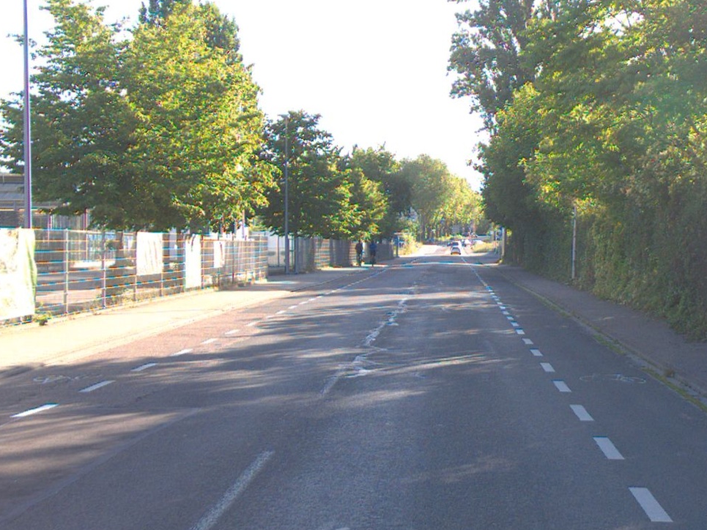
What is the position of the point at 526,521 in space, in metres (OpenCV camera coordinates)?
(0.95, 1.35, 6.47)

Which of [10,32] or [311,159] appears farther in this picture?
[311,159]

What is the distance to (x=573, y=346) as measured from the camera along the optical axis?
54.7 ft

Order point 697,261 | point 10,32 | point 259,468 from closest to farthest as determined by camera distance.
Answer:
point 259,468
point 697,261
point 10,32

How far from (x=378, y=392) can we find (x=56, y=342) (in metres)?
8.20

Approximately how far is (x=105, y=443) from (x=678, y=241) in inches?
604

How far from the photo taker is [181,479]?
760 cm

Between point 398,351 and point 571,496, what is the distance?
9086 millimetres

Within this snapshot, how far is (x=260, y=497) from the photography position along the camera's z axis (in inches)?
278

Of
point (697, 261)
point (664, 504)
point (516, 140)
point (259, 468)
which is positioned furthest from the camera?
point (516, 140)

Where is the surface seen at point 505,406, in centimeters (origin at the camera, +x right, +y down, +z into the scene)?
(137, 122, 1061)

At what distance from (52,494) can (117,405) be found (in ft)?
13.1

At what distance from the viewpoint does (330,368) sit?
13.9 meters

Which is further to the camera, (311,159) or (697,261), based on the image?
(311,159)

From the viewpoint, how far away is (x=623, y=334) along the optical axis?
1892 centimetres

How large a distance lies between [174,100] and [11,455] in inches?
912

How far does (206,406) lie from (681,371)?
19.5 feet

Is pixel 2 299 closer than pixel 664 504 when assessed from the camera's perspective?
No

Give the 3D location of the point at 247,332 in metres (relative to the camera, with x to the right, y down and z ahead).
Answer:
(-1.73, 1.07, 20.01)

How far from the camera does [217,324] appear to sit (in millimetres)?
22076

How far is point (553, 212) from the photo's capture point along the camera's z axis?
173ft

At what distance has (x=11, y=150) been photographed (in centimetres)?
2902

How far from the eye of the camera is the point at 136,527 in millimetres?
6329
